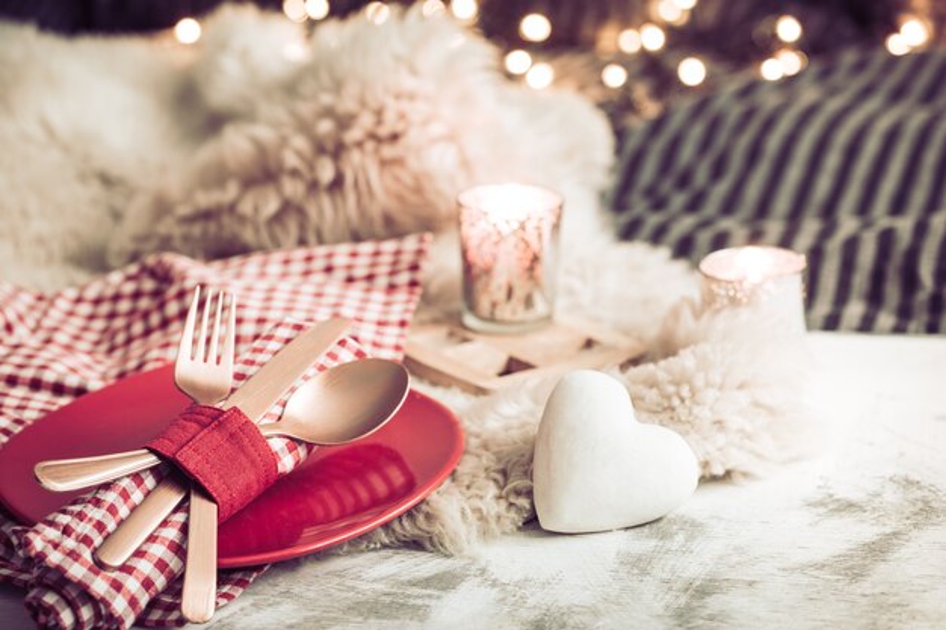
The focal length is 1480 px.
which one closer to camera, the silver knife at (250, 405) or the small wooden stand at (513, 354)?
silver knife

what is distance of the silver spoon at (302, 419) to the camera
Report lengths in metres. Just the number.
0.769

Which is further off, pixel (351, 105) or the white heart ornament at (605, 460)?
pixel (351, 105)

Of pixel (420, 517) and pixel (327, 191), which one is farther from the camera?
pixel (327, 191)

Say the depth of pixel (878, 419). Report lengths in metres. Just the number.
0.887

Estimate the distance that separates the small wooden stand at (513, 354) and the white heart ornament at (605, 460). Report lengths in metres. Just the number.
0.222

